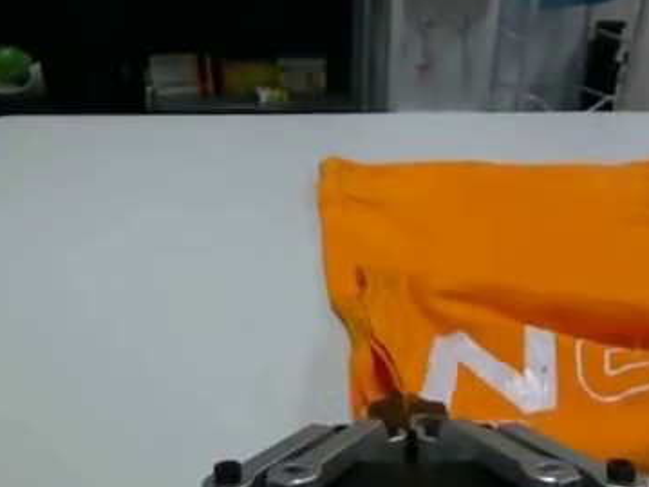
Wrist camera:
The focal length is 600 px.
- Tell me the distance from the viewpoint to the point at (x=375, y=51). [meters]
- It's 1.66 meters away.
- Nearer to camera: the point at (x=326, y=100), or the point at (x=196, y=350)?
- The point at (x=196, y=350), by the look of it.
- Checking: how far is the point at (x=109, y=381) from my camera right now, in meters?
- Maybe 0.28 meters.
